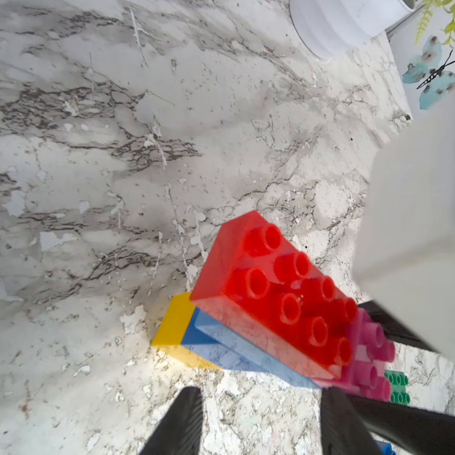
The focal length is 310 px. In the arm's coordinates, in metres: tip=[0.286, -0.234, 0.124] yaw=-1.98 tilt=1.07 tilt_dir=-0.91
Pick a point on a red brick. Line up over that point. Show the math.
Red brick: at (271, 295)
Spot straight below the gripper: (126, 385)
Offset right in the picture ~ -0.001 m
Offset up in the picture ~ 0.028 m
Picture right, in the arm's axes = (cos(yaw), sin(yaw)) = (cos(-1.98), sin(-1.98)) = (-0.398, -0.917)
Picture up, in the arm's axes = (-sin(yaw), cos(yaw)) = (0.917, -0.398)
Move = offset right * picture right + offset up * picture up = -0.001 * (-0.398, -0.917) + 0.028 * (0.917, -0.398) = (0.026, -0.010) m
New position = tip + move = (0.286, -0.234) + (0.026, -0.010) = (0.312, -0.244) m
Length of the move = sqrt(0.026**2 + (-0.010)**2) = 0.028 m
Lined up before the move (within 0.02 m)? 0.028 >= 0.02, so no
